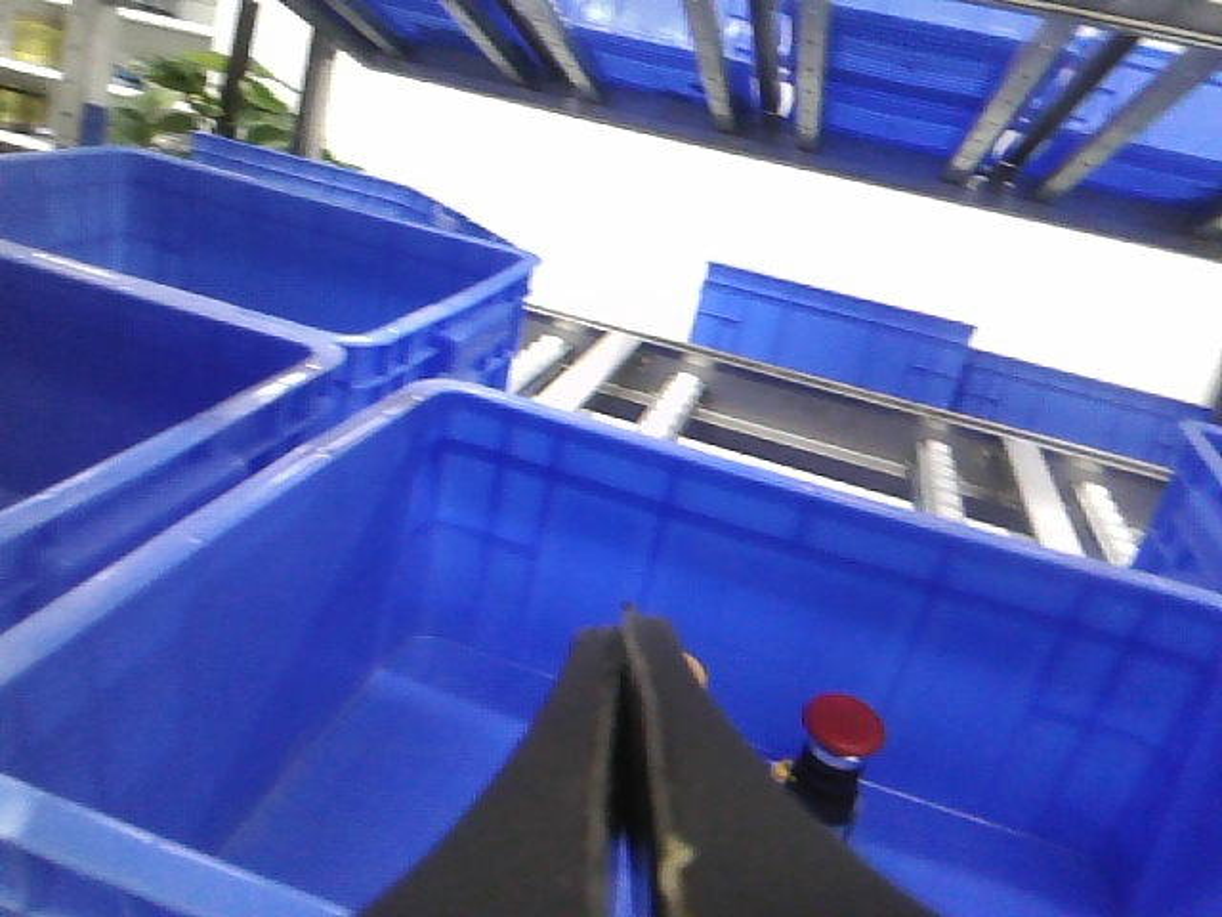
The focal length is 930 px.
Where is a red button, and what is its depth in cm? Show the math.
Position in the image: (842, 721)
Opposite edges: (806, 725), (883, 725)
Apparent size = 883 - 806 = 77 px
True size ≈ 3.5 cm
Distance = focal length · true size / apparent size = 930 · 3.5 / 77 = 42.3 cm
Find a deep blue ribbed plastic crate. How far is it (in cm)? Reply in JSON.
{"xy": [260, 711], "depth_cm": 38.2}
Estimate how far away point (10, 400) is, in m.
0.550
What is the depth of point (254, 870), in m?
0.371
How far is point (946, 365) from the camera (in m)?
1.222
